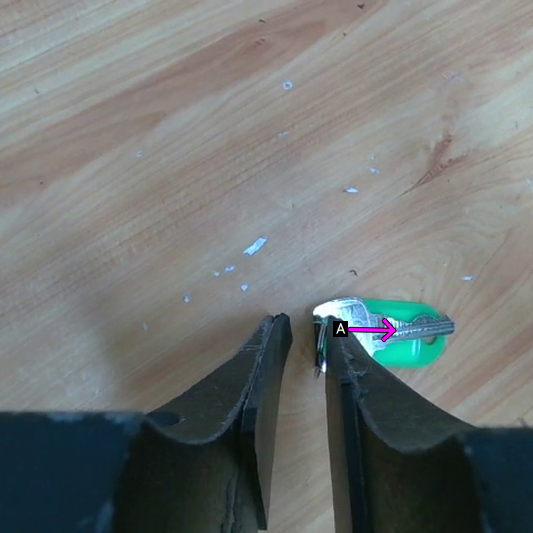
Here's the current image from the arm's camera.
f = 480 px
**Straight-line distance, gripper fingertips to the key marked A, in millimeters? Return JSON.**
{"answer_mm": 33}

